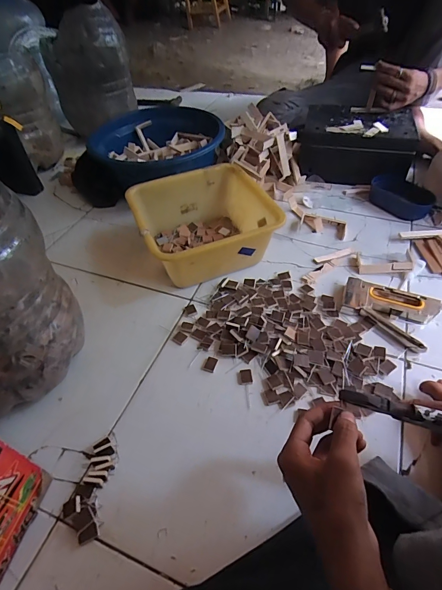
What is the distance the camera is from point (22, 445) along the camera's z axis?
0.49 m

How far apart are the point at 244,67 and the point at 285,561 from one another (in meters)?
2.76

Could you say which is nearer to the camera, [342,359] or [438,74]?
[342,359]

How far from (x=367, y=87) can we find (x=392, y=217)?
1.641ft

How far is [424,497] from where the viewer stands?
1.294ft

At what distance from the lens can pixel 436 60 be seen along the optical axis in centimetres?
90.6

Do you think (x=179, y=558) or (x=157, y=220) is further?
(x=157, y=220)

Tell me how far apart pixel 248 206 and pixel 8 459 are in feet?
2.09

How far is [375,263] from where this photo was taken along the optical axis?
71.6 centimetres

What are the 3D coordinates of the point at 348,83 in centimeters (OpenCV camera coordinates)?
(39.4, -65.1, 105.0)

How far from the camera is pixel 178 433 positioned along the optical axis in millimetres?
502

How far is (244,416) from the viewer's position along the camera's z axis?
1.686ft

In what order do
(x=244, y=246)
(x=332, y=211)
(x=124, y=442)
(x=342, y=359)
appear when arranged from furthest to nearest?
(x=332, y=211) → (x=244, y=246) → (x=342, y=359) → (x=124, y=442)

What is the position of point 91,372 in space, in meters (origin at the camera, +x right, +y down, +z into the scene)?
(-0.219, 0.131, 0.578)

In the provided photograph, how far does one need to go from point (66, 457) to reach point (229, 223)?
1.900ft

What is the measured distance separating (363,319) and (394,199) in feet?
1.24

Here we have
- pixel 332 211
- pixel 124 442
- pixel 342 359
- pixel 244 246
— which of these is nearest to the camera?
pixel 124 442

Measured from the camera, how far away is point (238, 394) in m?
0.54

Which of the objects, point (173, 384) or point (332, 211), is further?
point (332, 211)

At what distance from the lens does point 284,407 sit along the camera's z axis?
0.52m

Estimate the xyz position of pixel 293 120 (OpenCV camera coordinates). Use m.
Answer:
(0.221, -0.533, 1.041)

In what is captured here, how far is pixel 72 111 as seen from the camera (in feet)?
3.67

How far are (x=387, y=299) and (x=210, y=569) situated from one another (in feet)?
1.68
